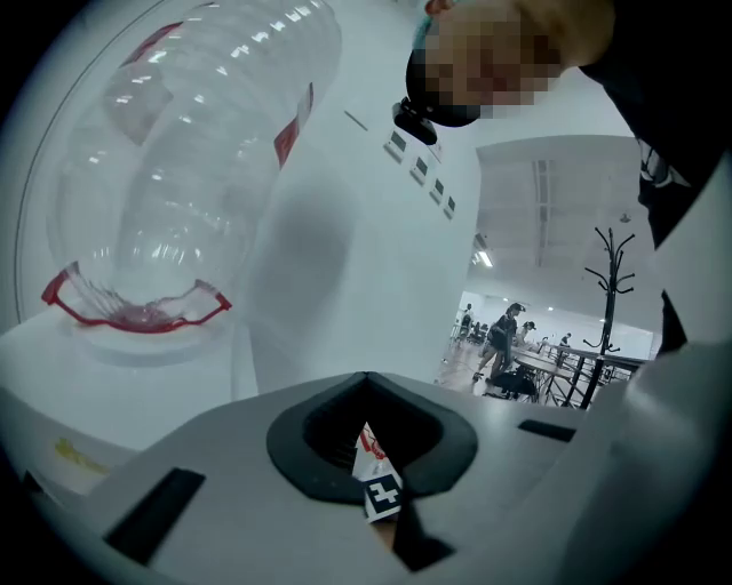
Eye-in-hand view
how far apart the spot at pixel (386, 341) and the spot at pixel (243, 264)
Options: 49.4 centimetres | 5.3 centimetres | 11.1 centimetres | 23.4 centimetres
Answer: 49.4 centimetres
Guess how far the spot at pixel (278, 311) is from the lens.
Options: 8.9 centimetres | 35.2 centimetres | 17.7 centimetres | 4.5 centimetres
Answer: 35.2 centimetres
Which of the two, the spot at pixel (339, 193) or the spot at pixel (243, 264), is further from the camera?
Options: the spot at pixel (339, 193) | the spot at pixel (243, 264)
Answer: the spot at pixel (339, 193)
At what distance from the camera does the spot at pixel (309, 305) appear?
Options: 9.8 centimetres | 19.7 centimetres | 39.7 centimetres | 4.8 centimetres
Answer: 39.7 centimetres
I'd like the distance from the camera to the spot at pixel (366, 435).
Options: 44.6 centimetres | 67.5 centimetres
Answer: 44.6 centimetres
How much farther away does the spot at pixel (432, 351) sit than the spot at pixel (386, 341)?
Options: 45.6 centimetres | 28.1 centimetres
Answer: 28.1 centimetres
